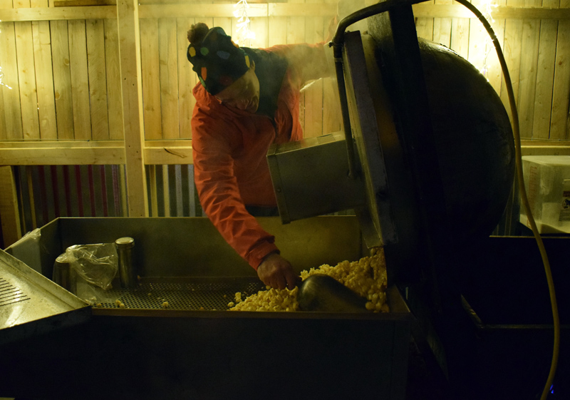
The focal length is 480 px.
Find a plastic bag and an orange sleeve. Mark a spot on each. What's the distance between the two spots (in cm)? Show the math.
Plastic bag: at (95, 262), depth ≈ 170.2 cm
Orange sleeve: at (224, 190), depth ≈ 155.4 cm
Gap in the image plane ≈ 53.9 cm
Depth gap = 170.2 - 155.4 = 14.8 cm
Total distance = √(gap in the image plane² + depth gap²) = √(53.9² + 14.8²) = 55.9 cm
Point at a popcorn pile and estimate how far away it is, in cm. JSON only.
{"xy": [342, 272], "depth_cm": 155.3}
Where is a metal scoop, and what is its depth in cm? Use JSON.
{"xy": [328, 296], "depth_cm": 132.6}
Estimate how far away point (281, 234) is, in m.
1.781
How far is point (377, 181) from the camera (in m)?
0.966
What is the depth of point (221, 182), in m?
1.560
